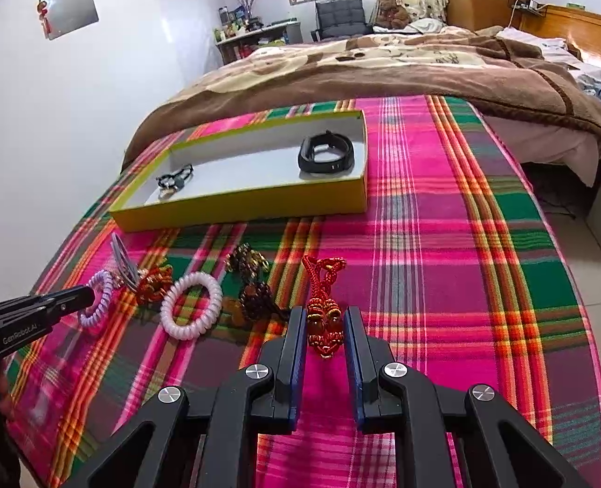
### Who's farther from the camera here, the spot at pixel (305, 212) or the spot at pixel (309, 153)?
It would be the spot at pixel (309, 153).

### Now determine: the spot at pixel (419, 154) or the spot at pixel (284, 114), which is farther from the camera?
The spot at pixel (284, 114) is farther.

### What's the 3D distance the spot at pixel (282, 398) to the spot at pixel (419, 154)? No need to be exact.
Close to 27 centimetres.

